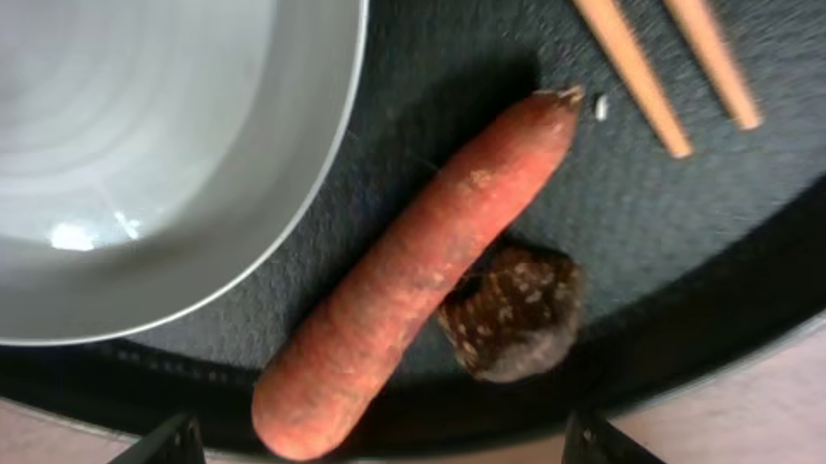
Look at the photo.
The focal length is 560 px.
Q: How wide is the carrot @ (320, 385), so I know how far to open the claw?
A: ~2.2 cm.
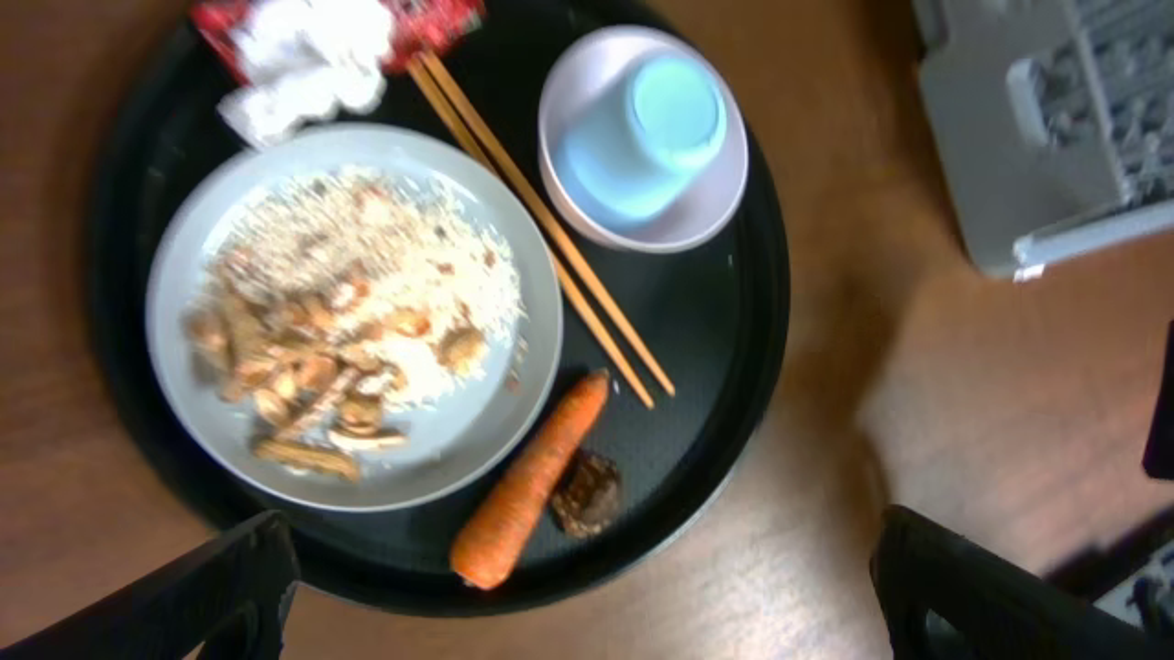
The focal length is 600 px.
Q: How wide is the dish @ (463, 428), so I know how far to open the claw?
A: ~18.9 cm.
